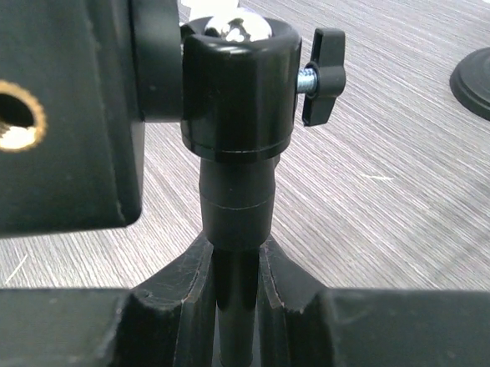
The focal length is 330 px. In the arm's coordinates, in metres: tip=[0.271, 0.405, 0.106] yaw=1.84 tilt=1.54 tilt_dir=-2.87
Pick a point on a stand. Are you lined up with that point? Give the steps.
Stand: pixel (233, 323)
Where the gripper would land, going straight down: (246, 306)
Gap right in the picture ≈ 0.000 m
Gap up in the picture ≈ -0.037 m
Picture right, in the arm's axes = (cos(yaw), sin(yaw)) = (cos(1.84), sin(1.84)) = (-0.266, 0.964)
Picture up, in the arm's axes = (-sin(yaw), cos(yaw)) = (-0.964, -0.266)
Move = gap right × picture right + gap up × picture up = 0.000 × (-0.266, 0.964) + (-0.037) × (-0.964, -0.266) = (0.036, 0.010) m
New position = tip + move = (0.271, 0.405) + (0.036, 0.010) = (0.307, 0.415) m
Length of the move = √(0.036² + 0.010²) = 0.037 m
Lined up (within 0.02 m)? 0.037 ≥ 0.02, so no
